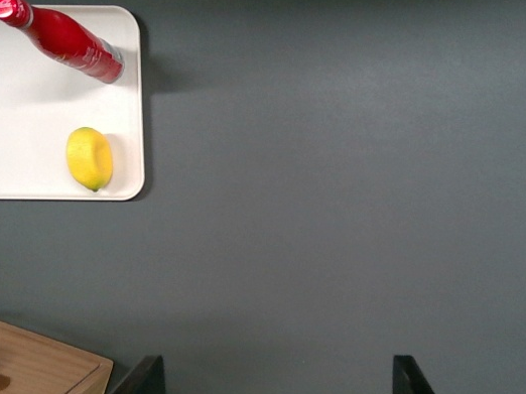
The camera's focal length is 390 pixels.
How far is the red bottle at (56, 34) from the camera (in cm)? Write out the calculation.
Real size: about 4.8 cm
Edge pixels: (43, 53), (69, 16)
Size in the image = sqrt((69 - 43)^2 + (53 - 16)^2) = 45 px
Distance from the camera = focal length * real size / size in the image = 390 * 4.8 / 45 = 41.6 cm
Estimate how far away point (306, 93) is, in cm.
54.6
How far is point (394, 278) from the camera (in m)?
0.578
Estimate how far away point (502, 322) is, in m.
0.586
